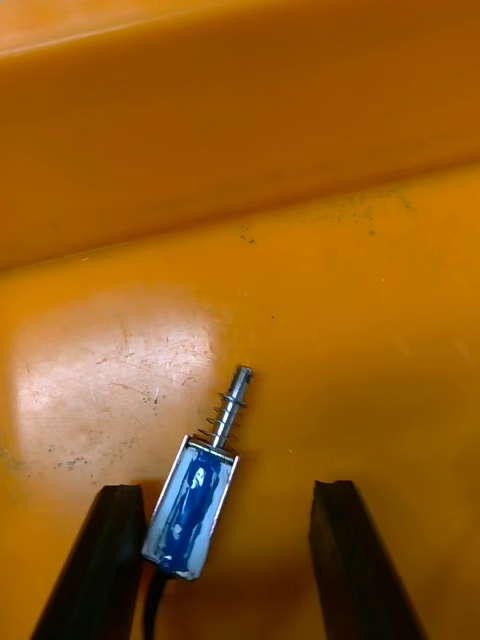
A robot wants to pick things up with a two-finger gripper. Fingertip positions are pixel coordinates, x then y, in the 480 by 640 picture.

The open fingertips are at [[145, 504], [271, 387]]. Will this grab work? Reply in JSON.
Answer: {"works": false, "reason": "finger_hits_object"}

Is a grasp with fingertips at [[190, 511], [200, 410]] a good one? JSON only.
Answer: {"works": false, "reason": "too_narrow"}

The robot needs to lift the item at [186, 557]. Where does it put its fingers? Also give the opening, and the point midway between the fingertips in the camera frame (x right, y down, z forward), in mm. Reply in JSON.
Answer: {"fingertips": [[144, 433], [276, 485]], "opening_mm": 39, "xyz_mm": [-6, 41, 107]}

